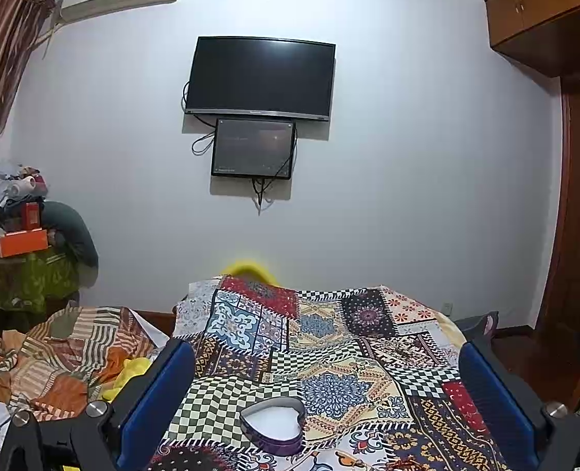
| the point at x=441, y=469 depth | 27 centimeters. |
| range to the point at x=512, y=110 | 161 centimeters. |
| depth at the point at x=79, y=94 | 144 centimeters. |
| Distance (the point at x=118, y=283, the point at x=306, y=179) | 122 centimeters. |
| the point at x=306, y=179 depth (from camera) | 161 centimeters. |
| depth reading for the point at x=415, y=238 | 170 centimeters. |
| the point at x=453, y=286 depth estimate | 177 centimeters. |
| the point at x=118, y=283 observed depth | 163 centimeters. |
